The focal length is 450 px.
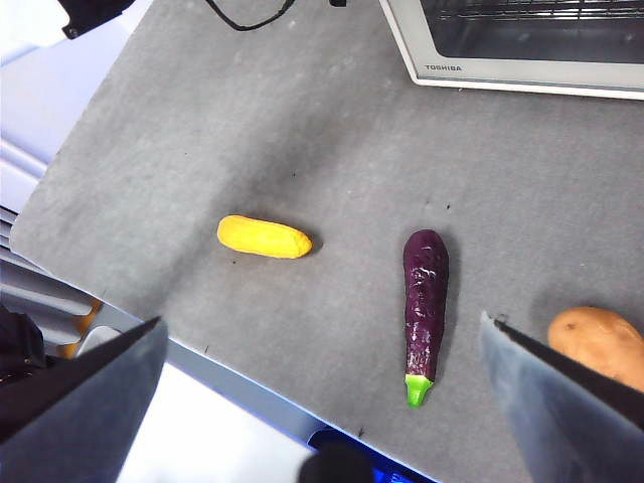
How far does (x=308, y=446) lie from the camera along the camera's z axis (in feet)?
1.499

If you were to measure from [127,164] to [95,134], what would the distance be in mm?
139

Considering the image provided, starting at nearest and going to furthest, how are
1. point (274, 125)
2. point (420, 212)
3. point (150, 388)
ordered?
point (150, 388)
point (420, 212)
point (274, 125)

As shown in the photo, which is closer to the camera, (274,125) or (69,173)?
(274,125)

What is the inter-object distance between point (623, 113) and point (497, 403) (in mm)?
309

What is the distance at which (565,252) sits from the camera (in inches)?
16.70

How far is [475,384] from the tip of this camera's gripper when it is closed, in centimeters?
32.6

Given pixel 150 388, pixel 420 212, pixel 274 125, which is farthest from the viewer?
pixel 274 125

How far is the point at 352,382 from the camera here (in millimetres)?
461

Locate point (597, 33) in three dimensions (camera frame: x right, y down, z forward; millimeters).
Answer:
(232, -180, 395)

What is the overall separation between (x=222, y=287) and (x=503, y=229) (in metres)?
0.342

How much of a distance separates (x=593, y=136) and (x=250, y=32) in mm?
560

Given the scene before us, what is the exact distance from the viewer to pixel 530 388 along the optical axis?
10.8 cm

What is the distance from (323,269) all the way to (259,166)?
0.198 meters

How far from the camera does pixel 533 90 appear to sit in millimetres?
470

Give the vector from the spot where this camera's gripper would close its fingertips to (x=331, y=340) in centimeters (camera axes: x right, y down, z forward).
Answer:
(0.2, 8.3, 35.5)

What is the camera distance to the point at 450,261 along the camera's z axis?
46.8 cm

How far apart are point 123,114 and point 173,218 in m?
0.294

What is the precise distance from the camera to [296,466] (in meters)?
0.451

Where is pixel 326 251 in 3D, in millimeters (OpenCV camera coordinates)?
(-4, 13, 535)

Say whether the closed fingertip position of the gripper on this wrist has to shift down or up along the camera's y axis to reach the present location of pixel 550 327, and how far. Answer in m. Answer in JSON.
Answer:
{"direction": "down", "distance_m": 0.046}

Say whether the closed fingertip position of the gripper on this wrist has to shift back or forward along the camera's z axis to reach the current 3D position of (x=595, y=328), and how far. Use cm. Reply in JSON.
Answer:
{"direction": "forward", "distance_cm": 20.8}

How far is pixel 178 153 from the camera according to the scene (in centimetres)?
72.0

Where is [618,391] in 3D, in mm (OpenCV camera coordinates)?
(57, 30, 90)

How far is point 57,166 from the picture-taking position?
85.0cm

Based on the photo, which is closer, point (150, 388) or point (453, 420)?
point (150, 388)

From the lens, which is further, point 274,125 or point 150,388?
point 274,125
